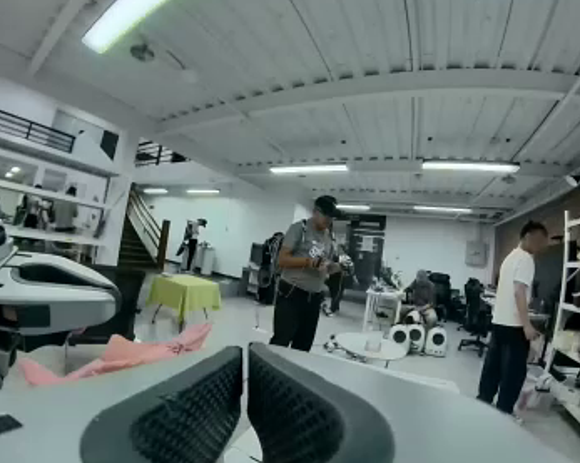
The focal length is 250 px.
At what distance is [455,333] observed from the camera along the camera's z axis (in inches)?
189.40

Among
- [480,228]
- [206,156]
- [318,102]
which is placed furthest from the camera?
[480,228]

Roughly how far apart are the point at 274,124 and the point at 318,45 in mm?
1631

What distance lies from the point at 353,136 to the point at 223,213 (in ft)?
11.646

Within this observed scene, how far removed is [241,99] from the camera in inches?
111.76

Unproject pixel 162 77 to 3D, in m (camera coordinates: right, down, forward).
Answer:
(-1.412, -1.791, 2.397)

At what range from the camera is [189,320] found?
12.026 ft

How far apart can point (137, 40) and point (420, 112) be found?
298.2 centimetres

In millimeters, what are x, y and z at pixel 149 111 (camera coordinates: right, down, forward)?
(-2039, -1807, 3164)

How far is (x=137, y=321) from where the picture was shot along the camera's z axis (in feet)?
9.947

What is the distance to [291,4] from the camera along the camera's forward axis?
149.2 cm

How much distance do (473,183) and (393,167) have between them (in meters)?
2.004

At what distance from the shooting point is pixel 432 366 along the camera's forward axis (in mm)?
3112

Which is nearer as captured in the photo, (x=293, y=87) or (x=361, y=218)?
(x=293, y=87)

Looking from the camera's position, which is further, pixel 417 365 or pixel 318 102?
pixel 417 365

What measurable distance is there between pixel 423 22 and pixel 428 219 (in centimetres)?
561.7

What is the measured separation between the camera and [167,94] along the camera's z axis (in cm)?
274.9

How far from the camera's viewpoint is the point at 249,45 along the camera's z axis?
1954mm

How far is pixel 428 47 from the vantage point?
1.734 m

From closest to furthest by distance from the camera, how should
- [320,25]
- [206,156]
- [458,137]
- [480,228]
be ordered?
[320,25] < [458,137] < [206,156] < [480,228]

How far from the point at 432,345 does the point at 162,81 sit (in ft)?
16.804

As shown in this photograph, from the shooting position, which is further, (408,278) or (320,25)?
(408,278)

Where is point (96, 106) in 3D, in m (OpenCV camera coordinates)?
(-2.564, -1.714, 2.580)
